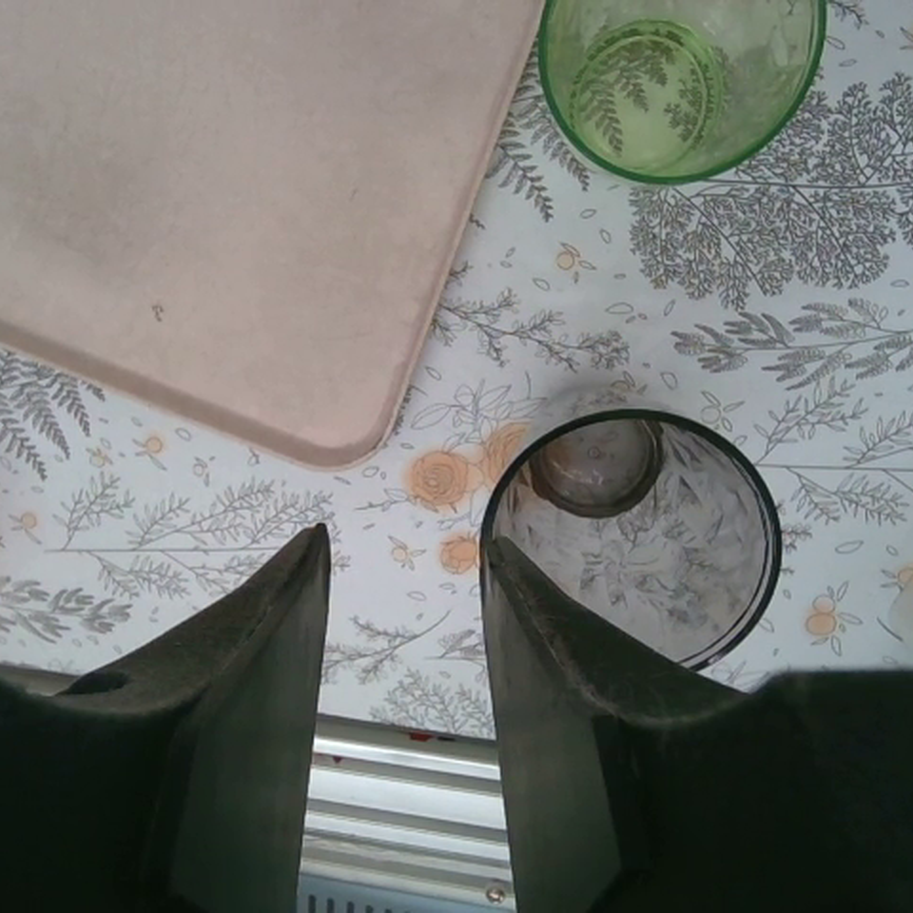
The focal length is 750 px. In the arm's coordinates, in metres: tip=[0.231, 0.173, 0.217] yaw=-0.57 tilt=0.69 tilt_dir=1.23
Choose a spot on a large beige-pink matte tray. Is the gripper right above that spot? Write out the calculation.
Large beige-pink matte tray: pixel (200, 204)
Spot straight below the gripper: (493, 406)
Gap right in the image: about -0.137 m
Gap up in the image: about 0.092 m
Image right, in the arm's axes = (cos(yaw), sin(yaw)) = (cos(-0.57), sin(-0.57)) = (0.842, -0.540)
Image up, in the arm's axes = (-sin(yaw), cos(yaw)) = (0.540, 0.842)
Move = gap right * image right + gap up * image up = -0.137 * (0.842, -0.540) + 0.092 * (0.540, 0.842) = (-0.066, 0.151) m
New position = tip + move = (0.231, 0.173) + (-0.066, 0.151) = (0.165, 0.324) m
Length of the move = sqrt((-0.066)^2 + 0.151^2) = 0.165 m
Lined up (within 0.02 m)? 0.165 >= 0.02, so no
